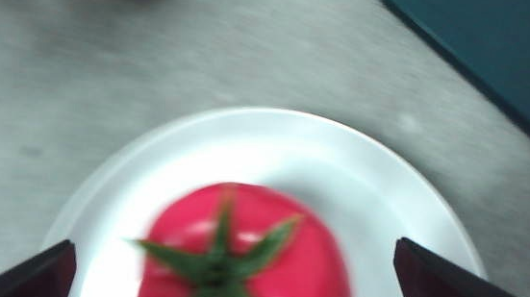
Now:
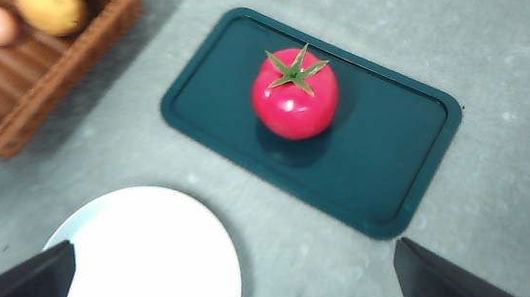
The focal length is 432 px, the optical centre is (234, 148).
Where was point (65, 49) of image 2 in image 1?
out of view
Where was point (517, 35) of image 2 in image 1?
out of view
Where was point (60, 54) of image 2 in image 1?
out of view
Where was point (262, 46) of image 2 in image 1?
out of view
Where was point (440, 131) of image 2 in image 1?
out of view
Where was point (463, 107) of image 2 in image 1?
out of view
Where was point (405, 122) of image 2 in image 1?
out of view
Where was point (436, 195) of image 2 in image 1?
out of view
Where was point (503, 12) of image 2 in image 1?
out of view
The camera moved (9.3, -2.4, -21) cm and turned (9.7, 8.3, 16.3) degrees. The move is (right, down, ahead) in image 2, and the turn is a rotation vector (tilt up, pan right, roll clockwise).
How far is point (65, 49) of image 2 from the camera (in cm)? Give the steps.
Same point in image 1: out of view, so can't triangulate
Depth by eye ≈ 48.2 cm
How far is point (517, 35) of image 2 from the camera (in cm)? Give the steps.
Same point in image 1: out of view, so can't triangulate
Depth by eye ≈ 44.7 cm
